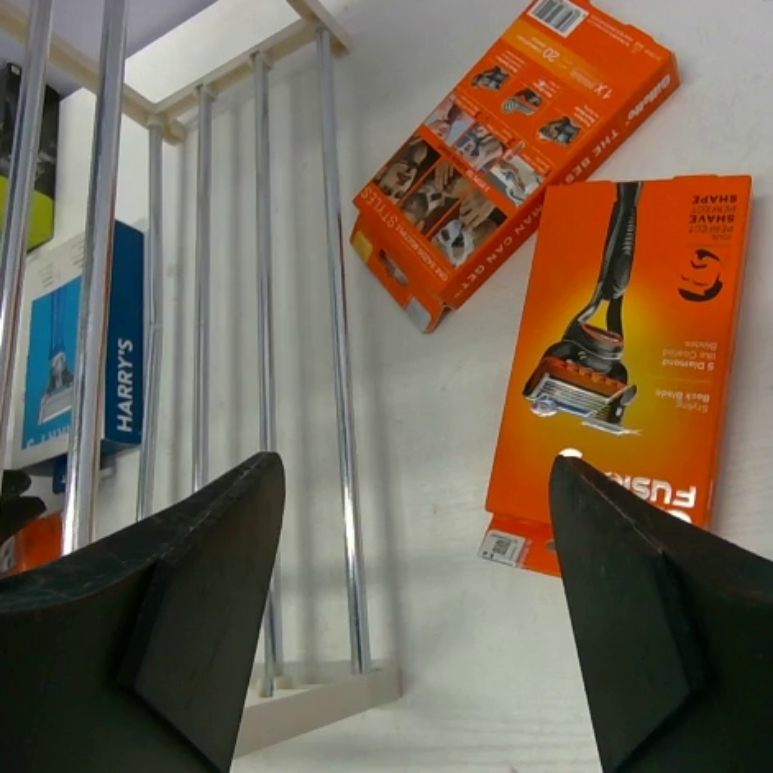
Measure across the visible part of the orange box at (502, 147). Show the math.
Physical size ≈ 19.3 cm
Opposite edges: (377, 275), (623, 25)
Size in the image = sqrt((623 - 377)^2 + (275 - 25)^2) = 351 px
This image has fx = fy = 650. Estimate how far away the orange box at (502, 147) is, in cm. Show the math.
Depth = focal length * physical size / size in the image = 650 * 19.3 / 351 = 35.7 cm
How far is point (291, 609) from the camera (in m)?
0.383
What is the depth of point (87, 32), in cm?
60.6
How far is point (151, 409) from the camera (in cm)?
46.8
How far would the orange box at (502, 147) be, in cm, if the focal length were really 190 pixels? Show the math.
Depth = focal length * physical size / size in the image = 190 * 19.3 / 351 = 10.4 cm
